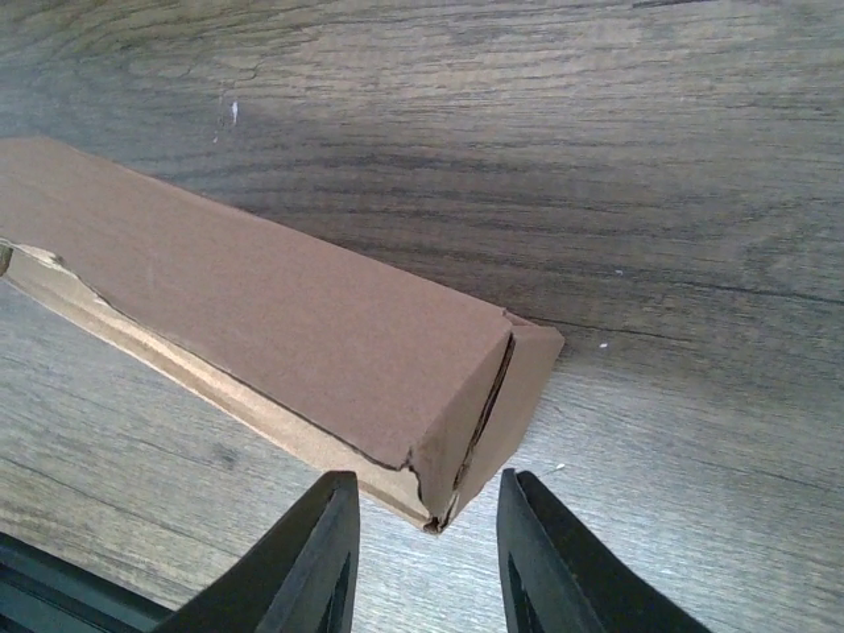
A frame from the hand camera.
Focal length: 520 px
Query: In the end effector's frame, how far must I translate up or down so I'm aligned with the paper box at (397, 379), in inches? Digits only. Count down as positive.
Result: -0.8
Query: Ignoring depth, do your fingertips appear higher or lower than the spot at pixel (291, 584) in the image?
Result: higher
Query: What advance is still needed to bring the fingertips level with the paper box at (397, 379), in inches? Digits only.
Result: 0.4
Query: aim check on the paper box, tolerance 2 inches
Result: yep
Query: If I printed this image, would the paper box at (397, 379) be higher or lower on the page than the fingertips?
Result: higher
